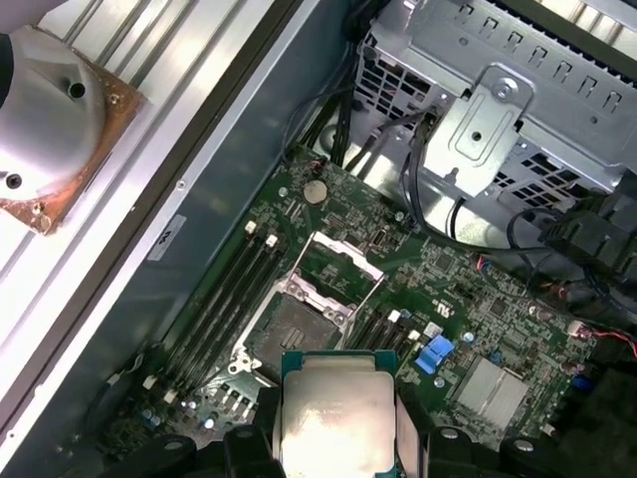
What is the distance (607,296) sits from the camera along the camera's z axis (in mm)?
258

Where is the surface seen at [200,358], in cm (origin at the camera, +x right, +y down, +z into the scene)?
(-9.5, 9.5, 32.5)

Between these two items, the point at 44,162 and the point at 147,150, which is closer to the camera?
the point at 44,162

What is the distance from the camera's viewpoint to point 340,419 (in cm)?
14.8

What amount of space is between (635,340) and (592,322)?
1.23 inches

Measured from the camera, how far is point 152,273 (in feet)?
0.768

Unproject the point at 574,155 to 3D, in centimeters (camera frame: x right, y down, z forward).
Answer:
(16.9, -5.7, 25.6)

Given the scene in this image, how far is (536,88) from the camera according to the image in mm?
258

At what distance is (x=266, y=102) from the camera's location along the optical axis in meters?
0.217

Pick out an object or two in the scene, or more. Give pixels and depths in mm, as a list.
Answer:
- motherboard (468,299): 325 mm

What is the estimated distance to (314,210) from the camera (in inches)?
13.21

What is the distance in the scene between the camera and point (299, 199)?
1.105 feet

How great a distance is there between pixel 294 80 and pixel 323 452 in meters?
0.205

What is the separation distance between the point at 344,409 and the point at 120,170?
12.36 inches

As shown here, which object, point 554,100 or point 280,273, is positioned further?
point 280,273

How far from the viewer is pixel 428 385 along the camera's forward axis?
0.322m

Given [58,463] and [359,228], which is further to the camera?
[359,228]

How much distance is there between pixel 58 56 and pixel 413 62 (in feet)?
0.933
